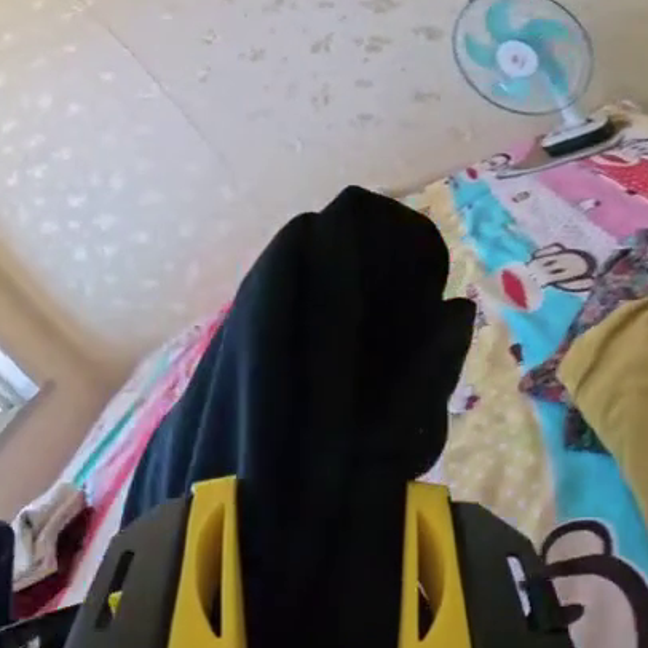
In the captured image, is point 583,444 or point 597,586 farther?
point 583,444

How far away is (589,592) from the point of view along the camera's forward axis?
262 mm

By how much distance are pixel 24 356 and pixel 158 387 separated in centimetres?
111.8

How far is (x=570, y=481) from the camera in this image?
1.203 feet

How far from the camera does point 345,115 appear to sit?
1614 millimetres

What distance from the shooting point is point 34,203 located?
1.976 meters

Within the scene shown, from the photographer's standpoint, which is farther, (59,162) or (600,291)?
(59,162)

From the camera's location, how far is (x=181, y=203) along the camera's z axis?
1872 mm

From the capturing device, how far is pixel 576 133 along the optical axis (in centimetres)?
121.1

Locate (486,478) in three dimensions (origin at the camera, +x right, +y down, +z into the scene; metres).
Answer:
(0.173, 0.152, 0.435)

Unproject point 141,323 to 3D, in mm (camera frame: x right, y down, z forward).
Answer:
(-912, -45, 2208)

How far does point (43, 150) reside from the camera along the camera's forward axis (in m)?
1.841

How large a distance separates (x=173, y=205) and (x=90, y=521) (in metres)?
1.343

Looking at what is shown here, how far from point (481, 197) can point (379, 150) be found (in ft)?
1.692

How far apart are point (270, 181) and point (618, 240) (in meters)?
1.343

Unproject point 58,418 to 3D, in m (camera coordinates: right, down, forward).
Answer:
(-1.392, 0.402, 2.086)

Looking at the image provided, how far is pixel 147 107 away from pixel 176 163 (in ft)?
0.859

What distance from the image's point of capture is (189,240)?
1.948 meters

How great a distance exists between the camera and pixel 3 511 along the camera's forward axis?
5.302 ft

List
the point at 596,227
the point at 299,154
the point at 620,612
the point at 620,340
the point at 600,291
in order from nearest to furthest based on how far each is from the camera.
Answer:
1. the point at 620,612
2. the point at 620,340
3. the point at 600,291
4. the point at 596,227
5. the point at 299,154

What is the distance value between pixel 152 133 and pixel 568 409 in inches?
71.93

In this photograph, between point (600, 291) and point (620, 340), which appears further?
point (600, 291)

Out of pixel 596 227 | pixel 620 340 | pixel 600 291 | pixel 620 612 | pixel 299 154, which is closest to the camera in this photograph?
pixel 620 612
